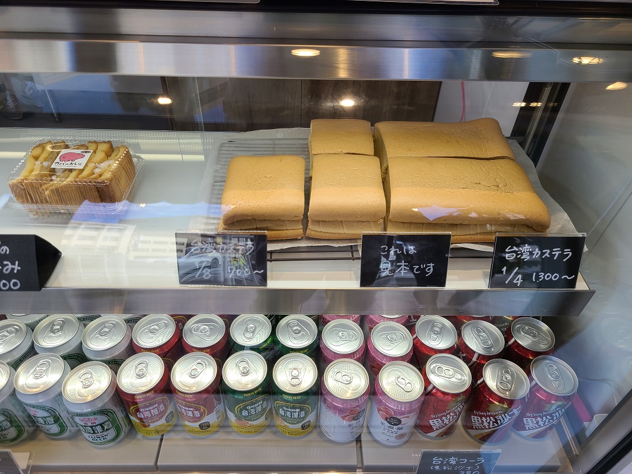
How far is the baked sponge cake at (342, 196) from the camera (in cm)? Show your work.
Edges: (346, 154), (346, 238)
True size ~ 10.9 cm
Size in pixels = 238 - 154 = 84 px
Focal length ~ 470 px
Distance from the camera = focal length * true size / size in pixels = 470 * 10.9 / 84 = 61.0 cm
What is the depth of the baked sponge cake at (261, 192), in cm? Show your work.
Edges: (221, 197), (305, 197)
True size ~ 10.6 cm
Size in pixels = 305 - 221 = 84 px
Distance from the camera = focal length * true size / size in pixels = 470 * 10.6 / 84 = 59.3 cm
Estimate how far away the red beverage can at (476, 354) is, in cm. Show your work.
Edges: (475, 320), (475, 385)
True size ~ 9.7 cm
Size in pixels = 385 - 320 = 65 px
Distance from the camera = focal length * true size / size in pixels = 470 * 9.7 / 65 = 70.1 cm
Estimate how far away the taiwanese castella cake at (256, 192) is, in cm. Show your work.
Edges: (221, 197), (305, 197)
True size ~ 10.6 cm
Size in pixels = 305 - 221 = 84 px
Distance from the camera = focal length * true size / size in pixels = 470 * 10.6 / 84 = 59.3 cm
